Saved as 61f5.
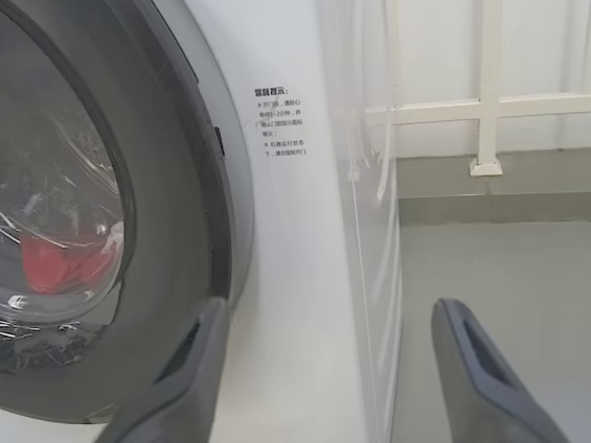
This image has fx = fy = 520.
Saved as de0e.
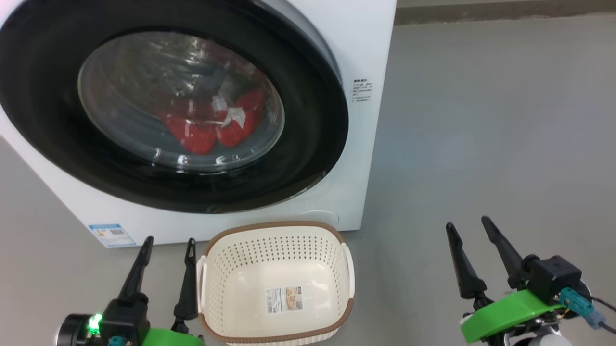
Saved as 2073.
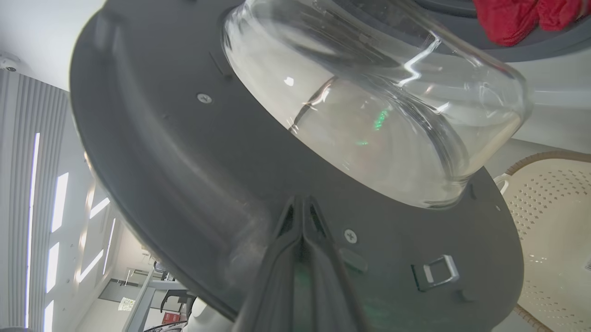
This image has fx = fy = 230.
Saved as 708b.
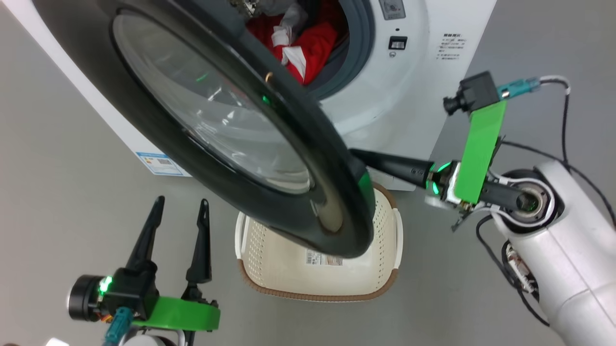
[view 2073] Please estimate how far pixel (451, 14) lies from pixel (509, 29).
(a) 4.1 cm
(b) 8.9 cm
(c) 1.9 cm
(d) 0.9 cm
(b) 8.9 cm
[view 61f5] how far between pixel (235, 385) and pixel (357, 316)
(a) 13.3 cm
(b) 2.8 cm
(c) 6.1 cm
(a) 13.3 cm
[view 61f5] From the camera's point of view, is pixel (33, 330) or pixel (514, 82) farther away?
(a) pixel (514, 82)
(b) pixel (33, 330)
(a) pixel (514, 82)
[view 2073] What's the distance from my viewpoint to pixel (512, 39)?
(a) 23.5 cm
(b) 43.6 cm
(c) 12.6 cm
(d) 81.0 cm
(a) 23.5 cm
